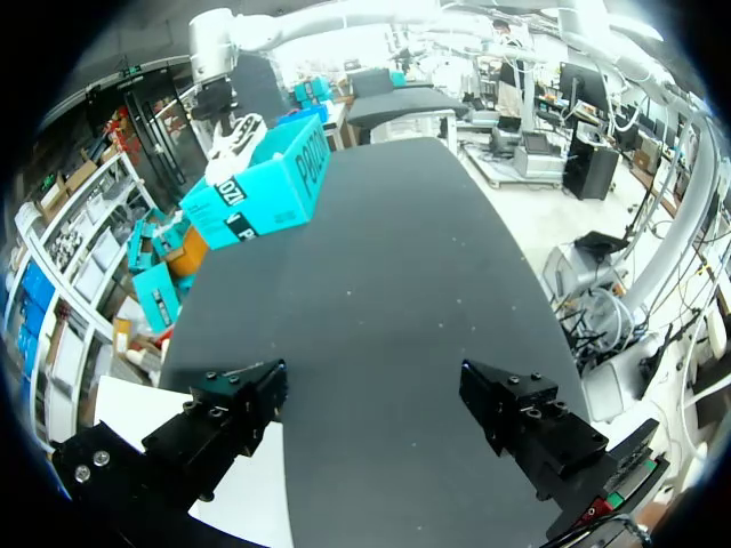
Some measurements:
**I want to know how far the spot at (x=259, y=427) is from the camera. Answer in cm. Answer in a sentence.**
The camera sees the spot at (x=259, y=427) at a depth of 7 centimetres.

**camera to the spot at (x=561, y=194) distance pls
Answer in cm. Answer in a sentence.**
Seen from the camera, the spot at (x=561, y=194) lies at a depth of 149 centimetres.

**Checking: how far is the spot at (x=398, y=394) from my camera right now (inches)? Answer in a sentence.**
The distance between the lens and the spot at (x=398, y=394) is 10 inches.

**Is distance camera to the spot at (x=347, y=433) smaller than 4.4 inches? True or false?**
False

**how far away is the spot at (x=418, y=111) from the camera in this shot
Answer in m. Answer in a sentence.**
In this image, the depth of the spot at (x=418, y=111) is roughly 1.07 metres.

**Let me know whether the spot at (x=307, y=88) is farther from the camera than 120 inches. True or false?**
False

